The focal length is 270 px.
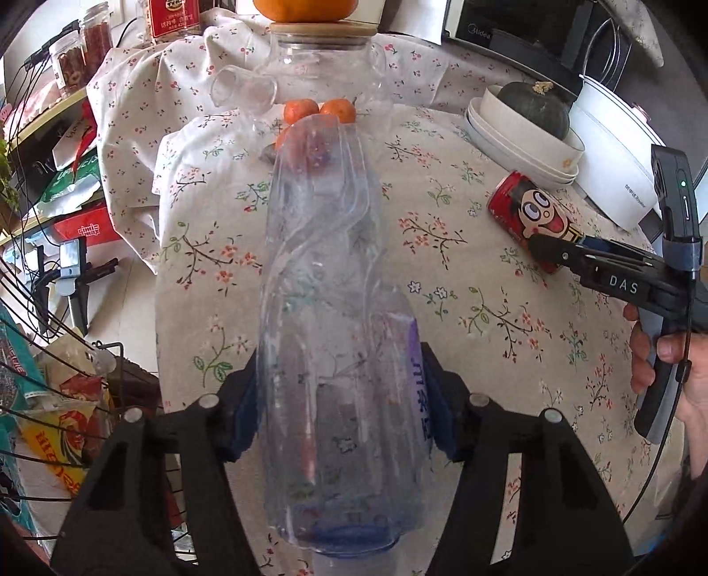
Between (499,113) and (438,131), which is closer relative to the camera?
(499,113)

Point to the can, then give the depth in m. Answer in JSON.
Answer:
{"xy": [531, 217], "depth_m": 0.169}

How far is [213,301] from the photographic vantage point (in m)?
0.148

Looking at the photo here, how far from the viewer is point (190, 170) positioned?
20.5cm

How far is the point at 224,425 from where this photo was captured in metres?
0.069

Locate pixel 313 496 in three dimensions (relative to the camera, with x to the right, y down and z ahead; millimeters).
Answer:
(-8, 64, 61)

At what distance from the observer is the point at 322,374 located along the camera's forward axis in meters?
0.084

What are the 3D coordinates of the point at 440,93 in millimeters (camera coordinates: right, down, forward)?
(152, -288, 331)

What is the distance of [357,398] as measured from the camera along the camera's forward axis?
80 mm

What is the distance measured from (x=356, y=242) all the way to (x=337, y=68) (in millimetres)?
154

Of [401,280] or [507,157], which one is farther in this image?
[507,157]

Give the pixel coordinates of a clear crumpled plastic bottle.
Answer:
[328, 284]

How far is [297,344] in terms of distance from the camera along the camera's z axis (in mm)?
90

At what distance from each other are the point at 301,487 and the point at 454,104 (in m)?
0.492

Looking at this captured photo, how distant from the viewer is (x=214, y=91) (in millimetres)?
127

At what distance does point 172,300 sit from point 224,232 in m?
0.059

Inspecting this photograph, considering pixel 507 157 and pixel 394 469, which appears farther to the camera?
pixel 507 157

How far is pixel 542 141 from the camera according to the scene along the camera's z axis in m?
0.206

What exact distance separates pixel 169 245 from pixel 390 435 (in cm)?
18.1
